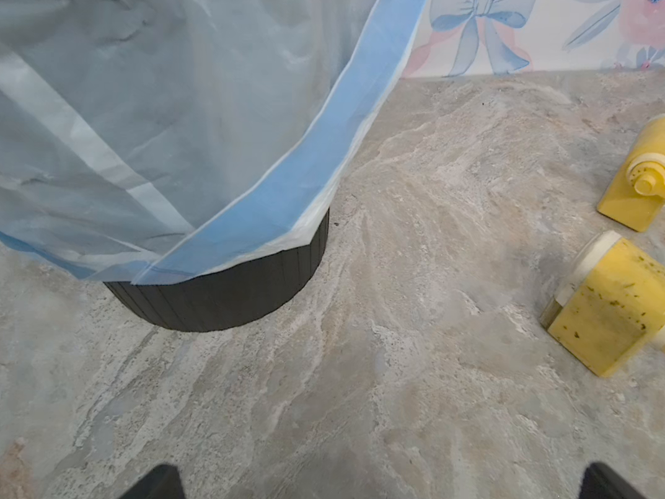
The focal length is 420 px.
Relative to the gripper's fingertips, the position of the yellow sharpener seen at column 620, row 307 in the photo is higher.
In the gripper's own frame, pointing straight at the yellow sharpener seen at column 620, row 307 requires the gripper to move down.
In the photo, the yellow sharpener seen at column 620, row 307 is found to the right of the gripper.
